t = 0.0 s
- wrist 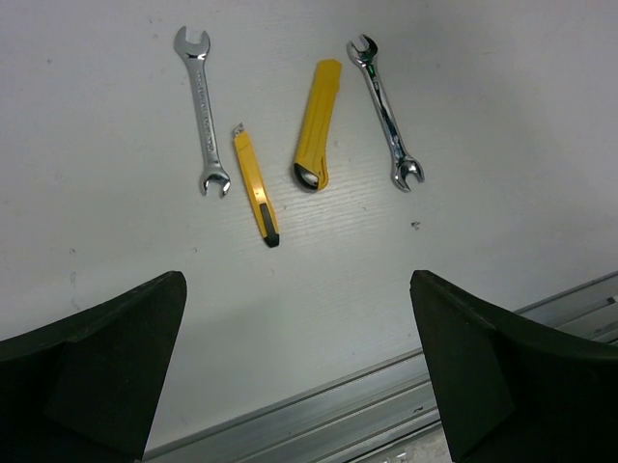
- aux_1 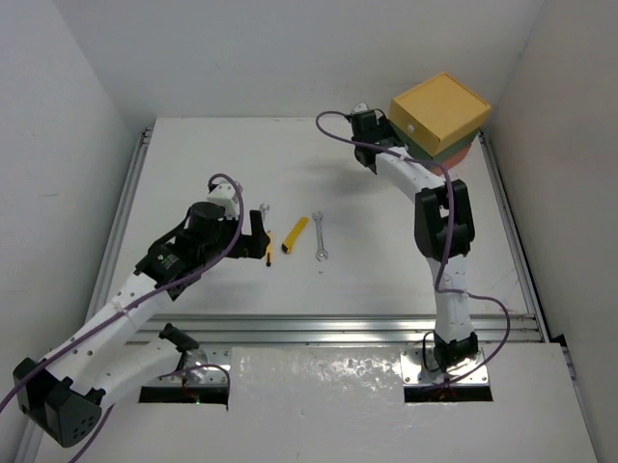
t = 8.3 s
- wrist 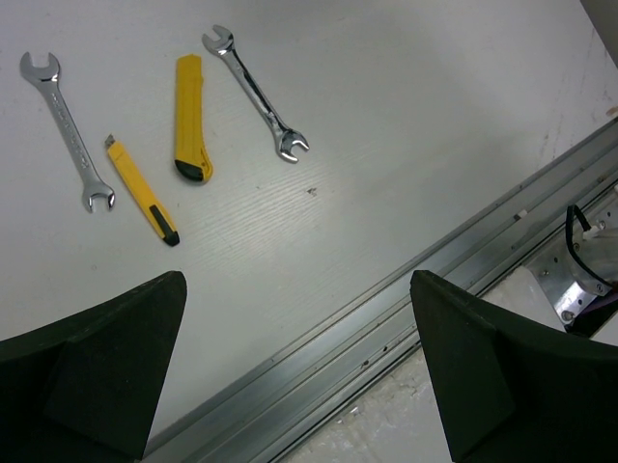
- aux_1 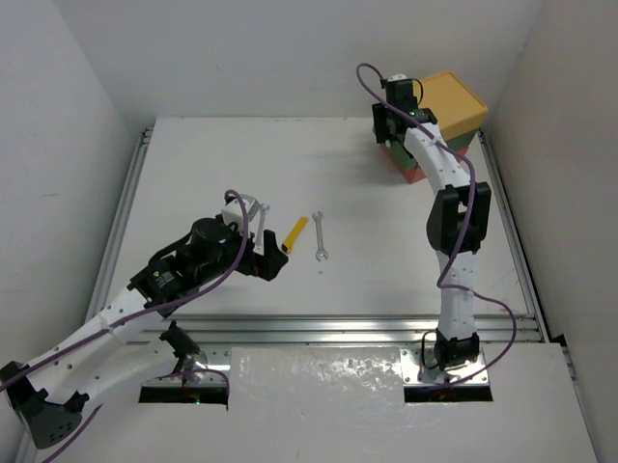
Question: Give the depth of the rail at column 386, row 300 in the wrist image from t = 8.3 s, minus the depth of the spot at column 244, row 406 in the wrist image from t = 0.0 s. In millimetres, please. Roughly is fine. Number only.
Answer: 73

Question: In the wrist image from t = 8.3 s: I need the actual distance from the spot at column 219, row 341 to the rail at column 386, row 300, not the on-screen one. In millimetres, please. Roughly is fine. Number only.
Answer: 169

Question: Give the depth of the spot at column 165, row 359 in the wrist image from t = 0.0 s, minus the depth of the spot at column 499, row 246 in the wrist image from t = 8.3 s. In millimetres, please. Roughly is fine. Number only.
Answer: -310

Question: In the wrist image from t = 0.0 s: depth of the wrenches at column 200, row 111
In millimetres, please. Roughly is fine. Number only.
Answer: 316

